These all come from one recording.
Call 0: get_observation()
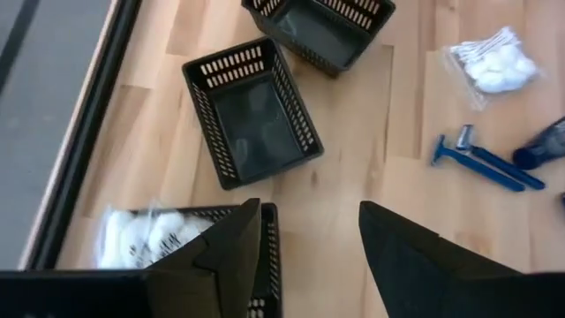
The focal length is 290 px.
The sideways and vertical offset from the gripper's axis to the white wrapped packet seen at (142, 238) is 5.5 in to the left and 3.8 in down.
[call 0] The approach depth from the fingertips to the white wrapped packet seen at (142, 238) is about 4.7 in.
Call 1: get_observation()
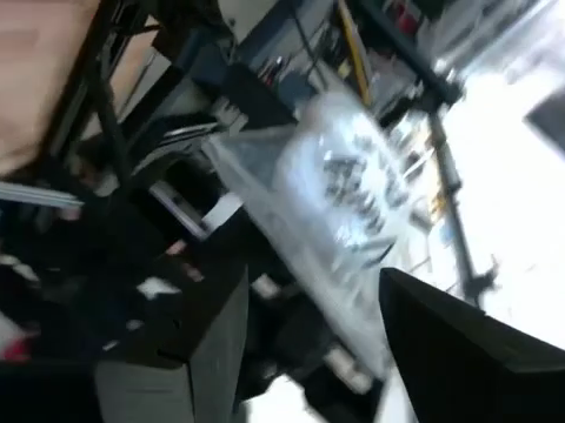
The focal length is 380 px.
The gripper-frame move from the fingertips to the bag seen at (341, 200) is 0.4 in to the right, 0.6 in up and 1.1 in forward.
